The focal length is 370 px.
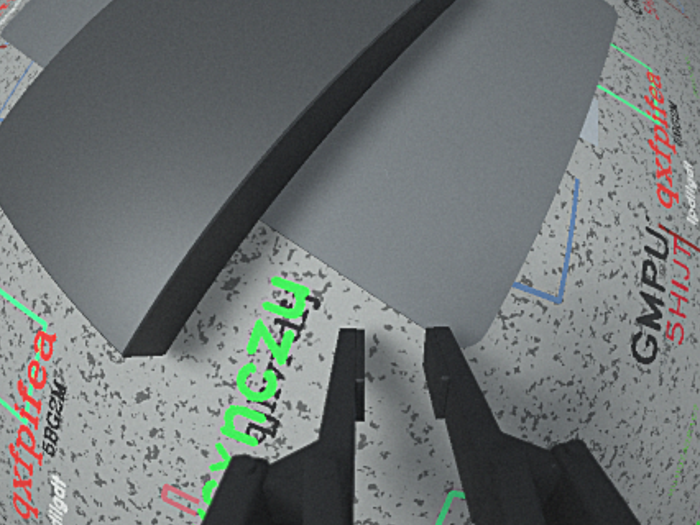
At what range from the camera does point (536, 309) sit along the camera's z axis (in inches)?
5.33

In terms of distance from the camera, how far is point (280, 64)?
0.385 feet

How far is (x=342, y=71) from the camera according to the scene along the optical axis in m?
0.118

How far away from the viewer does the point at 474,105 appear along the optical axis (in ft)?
0.498

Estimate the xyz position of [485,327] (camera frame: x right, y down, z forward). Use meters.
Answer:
(0.051, 0.024, 0.132)

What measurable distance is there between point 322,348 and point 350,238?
4.1 centimetres

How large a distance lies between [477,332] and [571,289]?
0.048 meters

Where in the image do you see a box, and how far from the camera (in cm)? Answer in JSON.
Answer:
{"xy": [198, 117], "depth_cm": 11.3}

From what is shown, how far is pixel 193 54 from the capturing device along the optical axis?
0.389 feet

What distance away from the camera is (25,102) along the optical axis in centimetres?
11.5

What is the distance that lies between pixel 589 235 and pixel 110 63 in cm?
22.1

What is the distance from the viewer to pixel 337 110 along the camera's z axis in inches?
5.40

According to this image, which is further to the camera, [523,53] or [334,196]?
[523,53]

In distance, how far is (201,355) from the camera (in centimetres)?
12.9

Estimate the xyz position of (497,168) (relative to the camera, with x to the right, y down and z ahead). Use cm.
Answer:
(6.2, -4.0, 14.5)

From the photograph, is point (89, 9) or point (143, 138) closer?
point (143, 138)

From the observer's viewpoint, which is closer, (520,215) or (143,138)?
(143,138)

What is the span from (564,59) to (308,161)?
155 mm
